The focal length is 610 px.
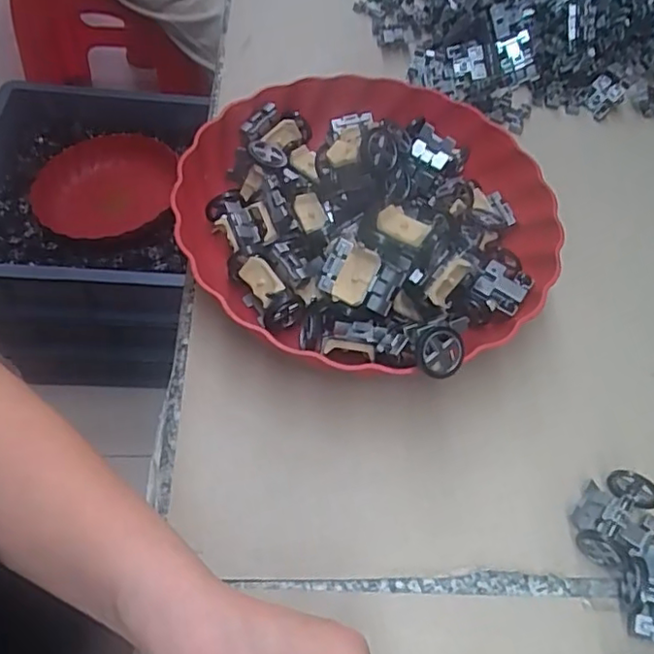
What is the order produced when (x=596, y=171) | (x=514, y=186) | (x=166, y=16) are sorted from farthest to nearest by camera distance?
(x=166, y=16) > (x=596, y=171) > (x=514, y=186)

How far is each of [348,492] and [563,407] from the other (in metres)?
0.14

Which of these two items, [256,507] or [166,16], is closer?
[256,507]

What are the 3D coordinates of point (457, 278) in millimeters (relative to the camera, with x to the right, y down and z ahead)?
(79, -29, 367)

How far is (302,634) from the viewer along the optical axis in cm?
24.5

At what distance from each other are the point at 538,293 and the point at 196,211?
22.4 centimetres

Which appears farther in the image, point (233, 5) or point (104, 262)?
point (104, 262)

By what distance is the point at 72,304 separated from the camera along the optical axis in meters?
0.94

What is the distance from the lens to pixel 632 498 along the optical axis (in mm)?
340

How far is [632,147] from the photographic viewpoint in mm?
528

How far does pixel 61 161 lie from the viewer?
1.15 metres

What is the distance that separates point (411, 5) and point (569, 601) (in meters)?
0.53

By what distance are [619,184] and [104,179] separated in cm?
92.1

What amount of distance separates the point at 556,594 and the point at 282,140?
1.105 feet

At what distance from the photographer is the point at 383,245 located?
1.109 ft

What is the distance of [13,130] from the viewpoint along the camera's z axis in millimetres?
1156

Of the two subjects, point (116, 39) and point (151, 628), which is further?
point (116, 39)

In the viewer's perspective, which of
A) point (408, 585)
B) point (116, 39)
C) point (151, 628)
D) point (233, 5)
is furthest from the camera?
point (116, 39)

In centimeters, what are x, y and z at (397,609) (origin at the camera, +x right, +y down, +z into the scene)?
(3.6, 14.4, 30.8)

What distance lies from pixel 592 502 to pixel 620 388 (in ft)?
0.27

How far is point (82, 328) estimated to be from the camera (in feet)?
3.35

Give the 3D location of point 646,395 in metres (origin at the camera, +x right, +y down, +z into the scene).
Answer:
(0.204, 0.044, 0.387)

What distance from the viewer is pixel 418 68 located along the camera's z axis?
533mm
